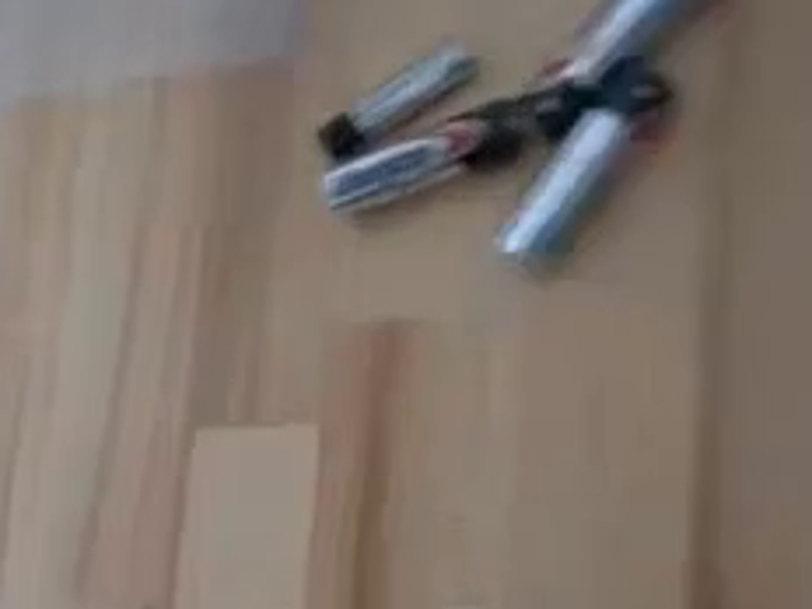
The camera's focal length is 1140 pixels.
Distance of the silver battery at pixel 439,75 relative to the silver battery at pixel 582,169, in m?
About 0.053 m.
